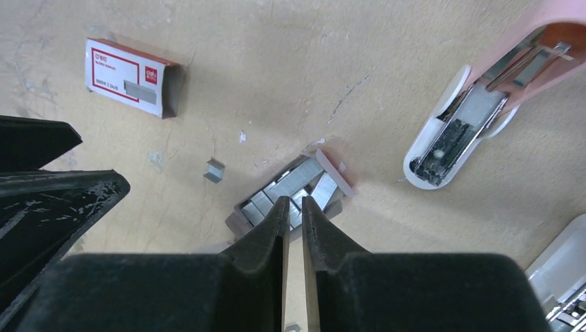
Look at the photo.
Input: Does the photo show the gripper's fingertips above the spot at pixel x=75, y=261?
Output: yes
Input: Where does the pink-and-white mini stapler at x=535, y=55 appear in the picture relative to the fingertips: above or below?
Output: above
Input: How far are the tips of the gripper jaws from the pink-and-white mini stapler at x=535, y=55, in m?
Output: 0.109 metres
